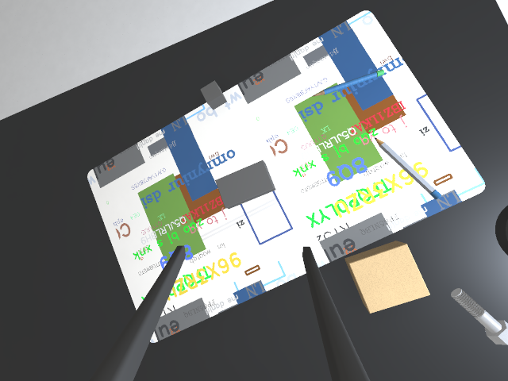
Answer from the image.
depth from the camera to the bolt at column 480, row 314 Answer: 334 millimeters.
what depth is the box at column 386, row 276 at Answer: 336 millimeters.
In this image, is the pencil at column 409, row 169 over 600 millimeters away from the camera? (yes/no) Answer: No.
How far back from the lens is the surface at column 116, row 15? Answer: 1620 millimeters.
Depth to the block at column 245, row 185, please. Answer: 401 millimeters.
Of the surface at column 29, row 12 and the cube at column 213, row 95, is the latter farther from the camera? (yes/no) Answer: No.
